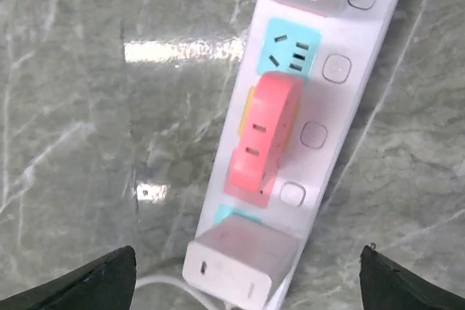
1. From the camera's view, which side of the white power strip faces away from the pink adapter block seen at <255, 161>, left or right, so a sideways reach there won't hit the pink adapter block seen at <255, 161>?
Right.
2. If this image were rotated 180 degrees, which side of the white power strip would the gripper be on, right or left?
Right.
